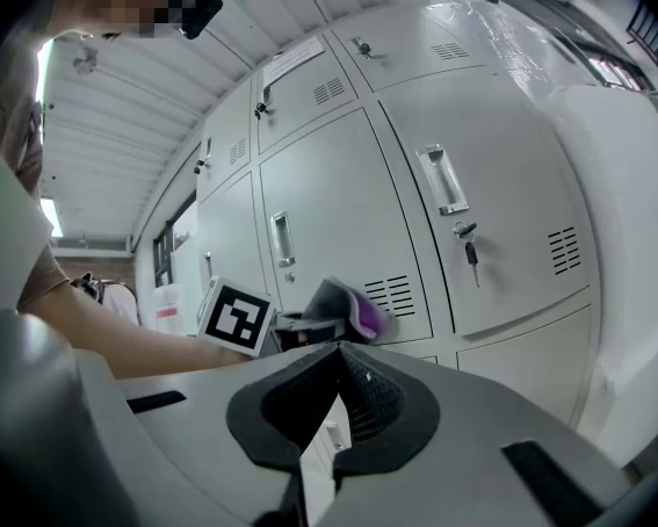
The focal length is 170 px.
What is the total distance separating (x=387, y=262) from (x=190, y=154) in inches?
92.01

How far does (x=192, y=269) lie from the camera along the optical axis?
6.509 ft

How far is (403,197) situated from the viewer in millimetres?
238

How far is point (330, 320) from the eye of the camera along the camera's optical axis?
0.769ft

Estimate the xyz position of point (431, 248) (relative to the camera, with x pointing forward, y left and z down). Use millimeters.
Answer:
(223, -143, -20)

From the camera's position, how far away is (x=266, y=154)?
360 mm

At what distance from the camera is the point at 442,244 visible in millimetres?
209

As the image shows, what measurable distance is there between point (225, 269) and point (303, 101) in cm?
45.6

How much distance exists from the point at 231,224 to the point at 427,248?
43.4cm

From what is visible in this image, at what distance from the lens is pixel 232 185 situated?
0.413m

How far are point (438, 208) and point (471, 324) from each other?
0.546 feet

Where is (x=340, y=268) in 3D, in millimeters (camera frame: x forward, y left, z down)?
(283, -19, 9)

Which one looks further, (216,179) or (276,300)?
(216,179)

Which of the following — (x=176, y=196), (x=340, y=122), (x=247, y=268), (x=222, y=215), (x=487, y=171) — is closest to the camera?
(x=487, y=171)

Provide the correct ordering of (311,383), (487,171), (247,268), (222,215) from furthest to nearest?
1. (222,215)
2. (247,268)
3. (487,171)
4. (311,383)

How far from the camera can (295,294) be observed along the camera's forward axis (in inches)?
12.74

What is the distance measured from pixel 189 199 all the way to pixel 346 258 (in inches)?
110.82

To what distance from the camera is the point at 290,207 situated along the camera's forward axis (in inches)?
12.86

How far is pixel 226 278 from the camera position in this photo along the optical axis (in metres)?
0.418

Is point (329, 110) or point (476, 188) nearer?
point (476, 188)

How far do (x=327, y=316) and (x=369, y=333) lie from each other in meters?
0.066

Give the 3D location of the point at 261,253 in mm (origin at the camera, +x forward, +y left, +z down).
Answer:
(360, 143, -21)

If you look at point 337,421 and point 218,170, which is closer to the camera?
point 337,421
